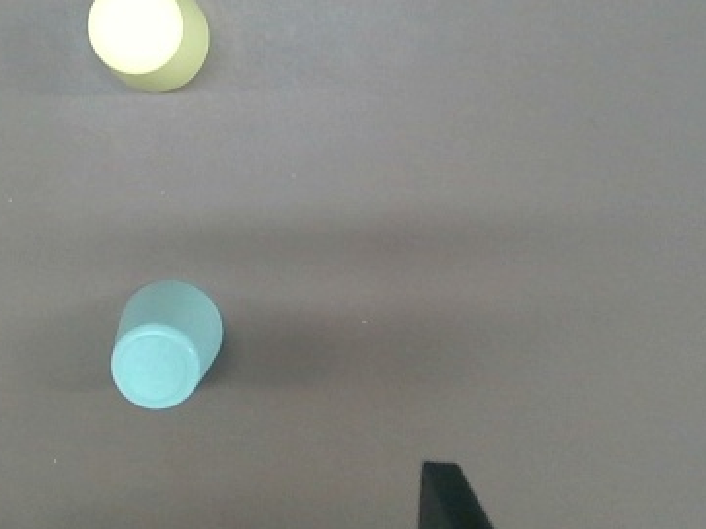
The along-axis distance from the fingertips to the blue cup at pixel column 170, row 329 works out to 30.6 centimetres.
The off-center distance of the blue cup at pixel column 170, row 329 from the gripper centerline is 4.0 centimetres to the left.
